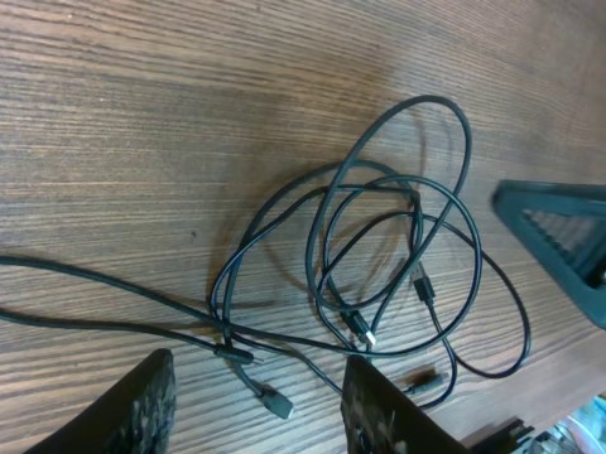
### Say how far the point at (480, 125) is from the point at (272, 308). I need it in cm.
21.8

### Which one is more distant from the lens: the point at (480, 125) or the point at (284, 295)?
point at (480, 125)

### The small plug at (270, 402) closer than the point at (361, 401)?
Nope.

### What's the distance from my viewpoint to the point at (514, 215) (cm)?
23.4

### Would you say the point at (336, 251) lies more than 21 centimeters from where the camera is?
Yep.

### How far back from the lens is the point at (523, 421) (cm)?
55.0

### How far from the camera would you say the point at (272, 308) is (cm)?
24.7

